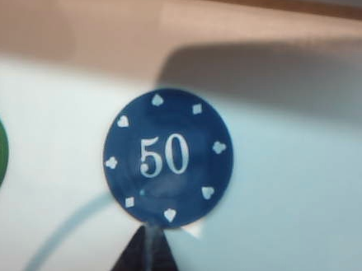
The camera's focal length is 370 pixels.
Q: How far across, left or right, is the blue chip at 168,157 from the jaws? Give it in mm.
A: right by 4
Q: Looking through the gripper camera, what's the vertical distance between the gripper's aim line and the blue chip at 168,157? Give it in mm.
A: up by 7
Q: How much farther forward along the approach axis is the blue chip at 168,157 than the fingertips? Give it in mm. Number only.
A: 18
